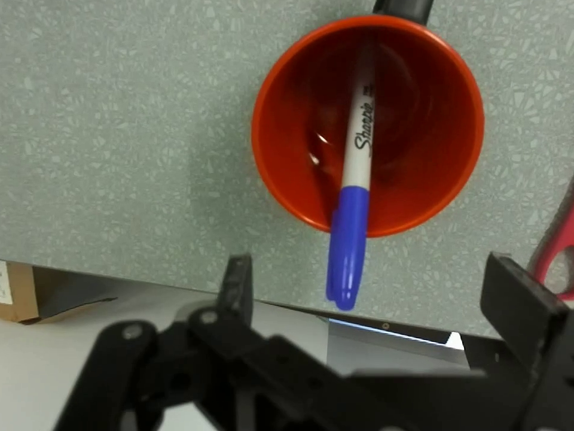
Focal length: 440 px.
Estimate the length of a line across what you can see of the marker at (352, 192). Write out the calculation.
True span ≈ 12.2 cm
Edges: (340, 309), (368, 44)
Span in pixels = sqrt((368 - 340)^2 + (309 - 44)^2) = 266 px
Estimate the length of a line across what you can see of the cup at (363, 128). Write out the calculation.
True span ≈ 8.7 cm
Edges: (262, 179), (472, 74)
Span in pixels = sqrt((472 - 262)^2 + (179 - 74)^2) = 235 px
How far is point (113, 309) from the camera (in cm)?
65.1
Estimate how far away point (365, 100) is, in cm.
19.8
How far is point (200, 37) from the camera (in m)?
0.247
